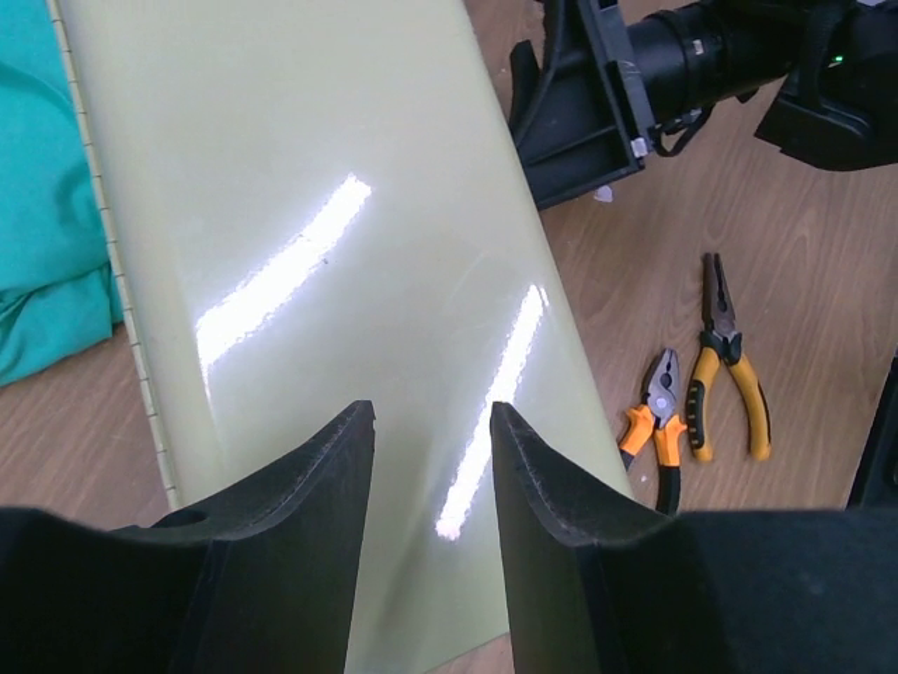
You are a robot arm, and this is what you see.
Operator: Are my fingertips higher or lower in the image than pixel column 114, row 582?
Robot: higher
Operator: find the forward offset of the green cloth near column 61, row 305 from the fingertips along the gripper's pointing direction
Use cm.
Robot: 13.7 cm
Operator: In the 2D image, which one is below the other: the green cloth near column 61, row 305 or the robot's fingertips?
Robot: the robot's fingertips
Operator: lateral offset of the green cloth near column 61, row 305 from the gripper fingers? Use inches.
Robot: left: 8.6 in
